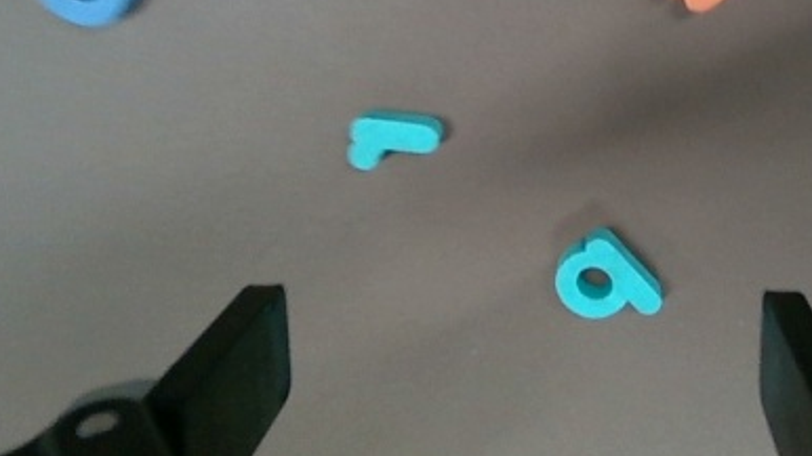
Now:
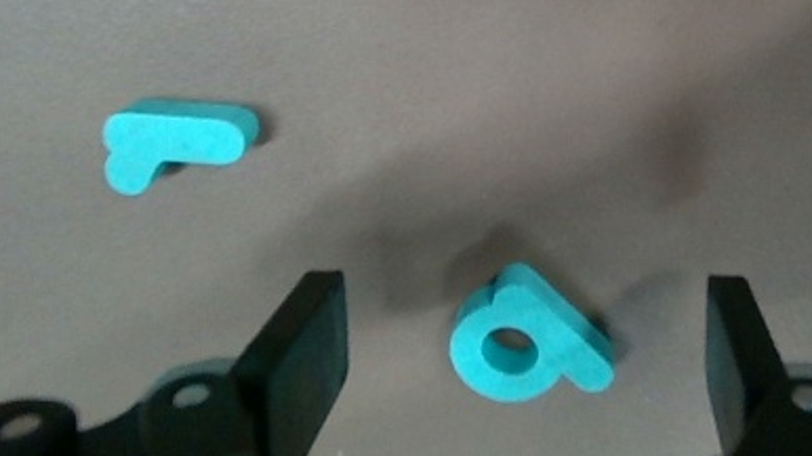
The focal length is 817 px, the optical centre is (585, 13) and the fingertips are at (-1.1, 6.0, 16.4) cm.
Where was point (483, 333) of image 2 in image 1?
[577, 271]
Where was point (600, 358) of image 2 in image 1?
[653, 292]
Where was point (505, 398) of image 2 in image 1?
[589, 315]
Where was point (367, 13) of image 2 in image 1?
[515, 61]
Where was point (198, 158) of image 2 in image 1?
[408, 148]
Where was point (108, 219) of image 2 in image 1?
[352, 184]
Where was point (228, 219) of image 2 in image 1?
[420, 188]
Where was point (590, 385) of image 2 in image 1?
[645, 309]
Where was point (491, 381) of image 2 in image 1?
[580, 303]
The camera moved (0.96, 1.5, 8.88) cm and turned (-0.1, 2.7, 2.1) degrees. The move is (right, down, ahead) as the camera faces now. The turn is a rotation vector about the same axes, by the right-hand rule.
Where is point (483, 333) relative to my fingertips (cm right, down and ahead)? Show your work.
In image 1: (577, 271)
Lens distortion: small
Without the rotation = (577, 271) rotated by (0.1, -2.7, -2.1) degrees = (548, 271)
Disparity in x = 548 - 483 = 65 px
Pixels from centre = 548 - 585 = -37 px
Depth = (focal length · move right - pixels from centre · move ahead) / disparity = (817 · 0.96 - (-37) · 8.88) / 65 = (784.32 - (-328.56)) / 65 = 1112.88 / 65 = 17.1 cm
Right of the camera = (x - centre x) · depth / focal length = (483 - 585) · 17.1 / 817 = -2.1 cm
Down from the camera = (y - centre y) · depth / focal length = (333 - 13) · 17.1 / 817 = 6.7 cm
Offset = (right, down, depth) - fingertips = (-2.1, 6.7, 17.1) - (-1.1, 6.0, 16.4) = (-1.0, 0.7, 0.7) cm
Between the fingers? maybe
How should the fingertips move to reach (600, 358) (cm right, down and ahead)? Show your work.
In image 1: (653, 292)
Lens distortion: small
Without the rotation = (653, 292) rotated by (0.1, -2.7, -2.1) degrees = (624, 288)
Disparity in y = 288 - 358 = -70 px
Pixels from centre = 288 - 13 = 275 px
Depth = (focal length · move down - pixels from centre · move ahead) / disparity = (817 · 1.5 - 275 · 8.88) / (-70) = (1225.5 - 2442) / (-70) = -1216.5 / (-70) = 17.4 cm
Right of the camera = (x - centre x) · depth / focal length = (600 - 585) · 17.4 / 817 = 0.3 cm
Down from the camera = (y - centre y) · depth / focal length = (358 - 13) · 17.4 / 817 = 7.3 cm
Offset = (right, down, depth) - fingertips = (0.3, 7.3, 17.4) - (-1.1, 6.0, 16.4) = (1.4, 1.3, 1.0) cm
Between the fingers? maybe
